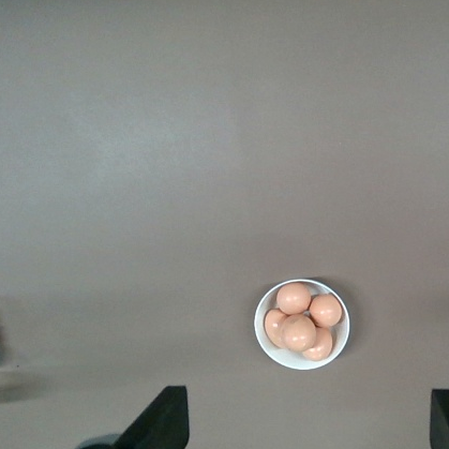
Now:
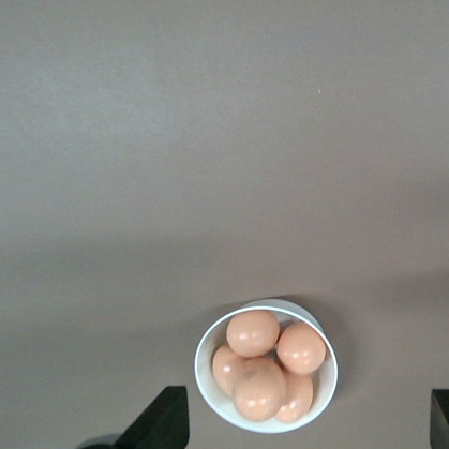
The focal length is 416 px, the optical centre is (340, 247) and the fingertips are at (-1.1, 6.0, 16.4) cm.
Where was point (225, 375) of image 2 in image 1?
[273, 329]
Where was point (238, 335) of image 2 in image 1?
[285, 298]
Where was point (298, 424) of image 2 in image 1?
[321, 363]
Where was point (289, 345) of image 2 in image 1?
[318, 306]
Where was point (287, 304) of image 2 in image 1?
[319, 284]
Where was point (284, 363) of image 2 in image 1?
[314, 317]
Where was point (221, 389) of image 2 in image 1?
[269, 339]
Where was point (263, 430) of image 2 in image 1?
[295, 366]
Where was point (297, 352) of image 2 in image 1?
[323, 310]
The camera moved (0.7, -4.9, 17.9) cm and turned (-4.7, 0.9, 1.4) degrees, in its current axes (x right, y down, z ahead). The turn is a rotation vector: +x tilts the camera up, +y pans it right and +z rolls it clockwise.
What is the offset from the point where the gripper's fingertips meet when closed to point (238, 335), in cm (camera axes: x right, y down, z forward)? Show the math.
In image 1: (285, 298)
Lens distortion: small
With the camera's turn undone = (285, 298) rotated by (4.7, -0.9, -1.4) degrees = (280, 265)
Disparity in y = 265 - 335 = -70 px
Pixels from centre = 265 - 247 = 18 px
Depth = (focal length * move down - pixels from centre * move ahead) / disparity = (416 * (-4.9) - 18 * 17.9) / (-70) = (-2038.4 - 322.2) / (-70) = -2360.6 / (-70) = 33.7 cm
Right of the camera = (x - centre x) * depth / focal length = (238 - 340) * 33.7 / 416 = -8.3 cm
Down from the camera = (y - centre y) * depth / focal length = (335 - 247) * 33.7 / 416 = 7.1 cm
From the fingertips = (right, down, depth) - fingertips = (-8.3, 7.1, 33.7) - (-1.1, 6.0, 16.4) = (-7.2, 1.1, 17.3) cm
Between the fingers? no
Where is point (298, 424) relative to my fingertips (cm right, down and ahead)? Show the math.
In image 1: (321, 363)
Lens distortion: small
With the camera's turn undone = (321, 363) rotated by (4.7, -0.9, -1.4) degrees = (317, 328)
Disparity in y = 328 - 424 = -96 px
Pixels from centre = 328 - 247 = 81 px
Depth = (focal length * move down - pixels from centre * move ahead) / disparity = (416 * (-4.9) - 81 * 17.9) / (-96) = (-2038.4 - 1449.9) / (-96) = -3488.3 / (-96) = 36.3 cm
Right of the camera ~ -3.7 cm
Down from the camera ~ 15.7 cm
From the fingertips = (right, down, depth) - fingertips = (-3.7, 15.7, 36.3) - (-1.1, 6.0, 16.4) = (-2.6, 9.7, 19.9) cm
Between the fingers? no
